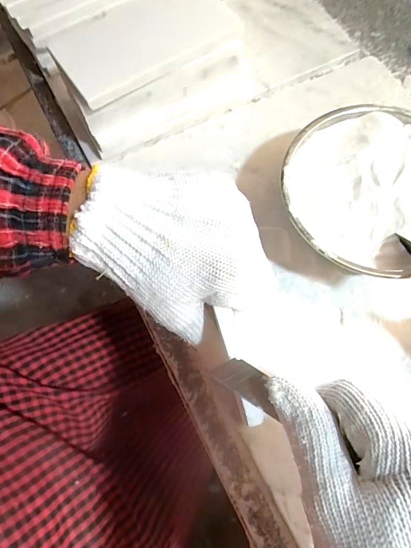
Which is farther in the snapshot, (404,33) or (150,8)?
(404,33)

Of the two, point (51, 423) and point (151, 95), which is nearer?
point (151, 95)

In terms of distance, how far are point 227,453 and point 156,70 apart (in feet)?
1.01

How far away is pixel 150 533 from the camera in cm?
37.6

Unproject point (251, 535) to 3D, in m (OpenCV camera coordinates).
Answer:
(0.033, 0.187, 0.240)

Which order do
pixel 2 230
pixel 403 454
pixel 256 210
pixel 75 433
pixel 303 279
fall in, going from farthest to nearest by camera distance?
1. pixel 75 433
2. pixel 256 210
3. pixel 303 279
4. pixel 2 230
5. pixel 403 454

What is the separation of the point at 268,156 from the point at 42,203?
0.720 feet

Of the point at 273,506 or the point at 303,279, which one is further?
the point at 303,279

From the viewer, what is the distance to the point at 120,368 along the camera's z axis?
1.459 ft

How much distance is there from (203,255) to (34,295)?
1.13 m

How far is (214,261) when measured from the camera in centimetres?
19.1

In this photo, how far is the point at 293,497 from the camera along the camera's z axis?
23.3 cm

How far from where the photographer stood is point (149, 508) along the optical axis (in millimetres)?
413

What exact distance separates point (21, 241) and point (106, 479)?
0.30 m

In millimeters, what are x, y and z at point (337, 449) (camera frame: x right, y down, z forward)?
(61, 81, 154)

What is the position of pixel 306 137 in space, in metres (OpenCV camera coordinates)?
(0.081, -0.107, 0.289)

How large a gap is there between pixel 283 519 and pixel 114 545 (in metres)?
0.20

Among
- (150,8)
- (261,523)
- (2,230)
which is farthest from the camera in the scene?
(150,8)

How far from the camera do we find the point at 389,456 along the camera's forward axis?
13.8 centimetres

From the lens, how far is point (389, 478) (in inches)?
5.33

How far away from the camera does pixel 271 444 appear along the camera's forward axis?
0.25 m

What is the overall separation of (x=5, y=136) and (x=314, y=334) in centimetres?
23.8

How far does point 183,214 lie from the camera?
199 millimetres
